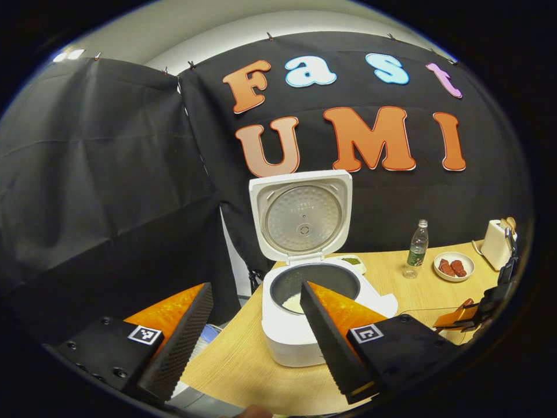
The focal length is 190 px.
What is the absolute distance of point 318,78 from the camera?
60.7 centimetres

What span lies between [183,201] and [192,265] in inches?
14.07

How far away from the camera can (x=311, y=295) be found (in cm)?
12.0

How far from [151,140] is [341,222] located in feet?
2.71

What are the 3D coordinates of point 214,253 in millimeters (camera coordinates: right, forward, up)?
(-363, 999, -298)

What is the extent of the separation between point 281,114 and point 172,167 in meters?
0.57

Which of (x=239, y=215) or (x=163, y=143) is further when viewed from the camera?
(x=239, y=215)

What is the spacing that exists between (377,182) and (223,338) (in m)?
0.81

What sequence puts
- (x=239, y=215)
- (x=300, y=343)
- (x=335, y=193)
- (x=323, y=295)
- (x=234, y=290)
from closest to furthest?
(x=323, y=295)
(x=300, y=343)
(x=335, y=193)
(x=239, y=215)
(x=234, y=290)

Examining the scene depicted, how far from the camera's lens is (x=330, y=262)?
18.12 inches

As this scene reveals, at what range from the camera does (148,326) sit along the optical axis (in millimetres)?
61

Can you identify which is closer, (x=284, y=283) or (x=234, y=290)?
(x=284, y=283)

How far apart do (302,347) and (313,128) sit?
79.8 centimetres

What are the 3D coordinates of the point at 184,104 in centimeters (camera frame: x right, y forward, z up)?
(-55.6, 88.0, 76.0)

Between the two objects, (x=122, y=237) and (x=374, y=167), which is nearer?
(x=122, y=237)

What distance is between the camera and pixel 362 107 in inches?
22.92

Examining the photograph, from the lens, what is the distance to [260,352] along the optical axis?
329 mm

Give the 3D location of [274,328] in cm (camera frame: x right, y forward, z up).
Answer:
(0.2, 25.4, -22.8)

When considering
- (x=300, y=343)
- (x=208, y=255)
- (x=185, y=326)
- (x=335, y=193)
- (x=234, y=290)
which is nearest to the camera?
(x=185, y=326)

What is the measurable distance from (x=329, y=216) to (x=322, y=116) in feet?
1.66

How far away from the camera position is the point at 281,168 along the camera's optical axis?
83.8cm

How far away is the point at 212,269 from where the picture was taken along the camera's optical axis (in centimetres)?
97.7

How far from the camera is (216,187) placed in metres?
1.03
